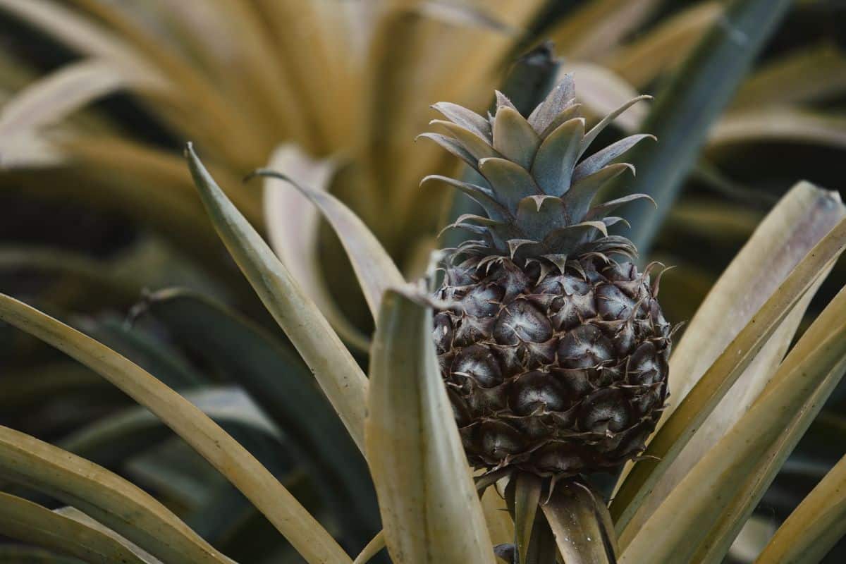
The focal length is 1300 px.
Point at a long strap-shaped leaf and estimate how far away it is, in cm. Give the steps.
Position in the image: (287, 306)
Edge pixels: (185, 151), (363, 445)
Size in pixels = √((363 − 185)² + (445 − 151)²) = 344 px
True size ≈ 16.4 cm
Depth = focal length × true size / size in pixels = 1300 × 16.4 / 344 = 62.0 cm
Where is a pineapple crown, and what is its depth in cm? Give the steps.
Position in the image: (537, 178)
Edge pixels: (432, 106), (635, 249)
Size in pixels = √((635 − 432)² + (249 − 106)²) = 248 px
True size ≈ 12.0 cm
Depth = focal length × true size / size in pixels = 1300 × 12.0 / 248 = 62.9 cm
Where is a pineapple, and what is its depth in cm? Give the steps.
Position in the image: (545, 298)
Edge pixels: (498, 92), (568, 474)
Size in pixels = √((568 − 498)² + (474 − 92)²) = 388 px
True size ≈ 18.4 cm
Depth = focal length × true size / size in pixels = 1300 × 18.4 / 388 = 61.6 cm
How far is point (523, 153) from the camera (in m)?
0.621
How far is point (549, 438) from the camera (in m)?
0.608
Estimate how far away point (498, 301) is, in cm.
61.7
